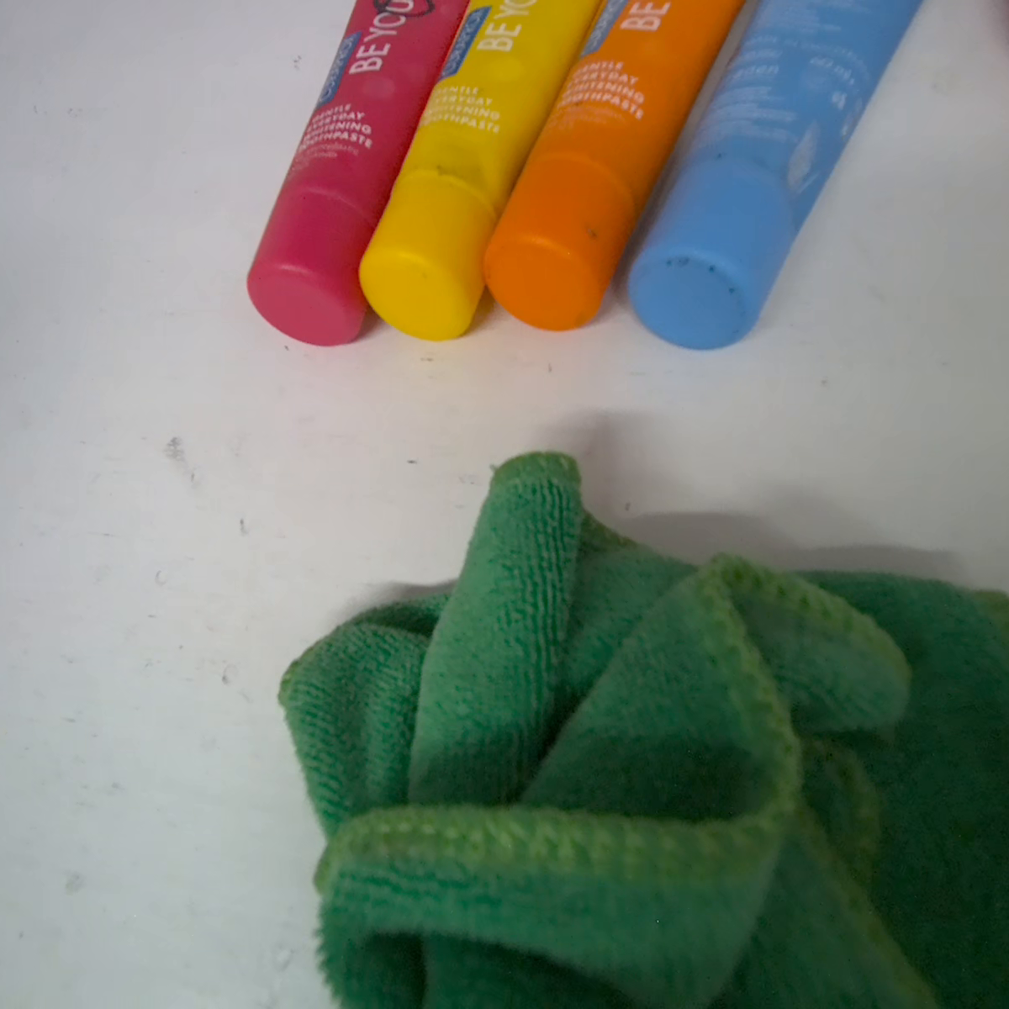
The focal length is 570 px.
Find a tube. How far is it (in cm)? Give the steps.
Location: (796, 86)
Endpoints: (701, 123), (822, 185)
Span in pixels = √((822 − 701)² + (185 − 123)²) = 136 px
True span ≈ 2.6 cm
Distance = focal length × true span ÷ span in pixels = 570 × 2.6 ÷ 136 = 10.9 cm
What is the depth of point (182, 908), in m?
0.109
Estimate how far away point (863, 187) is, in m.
0.115
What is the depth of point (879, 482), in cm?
10.0
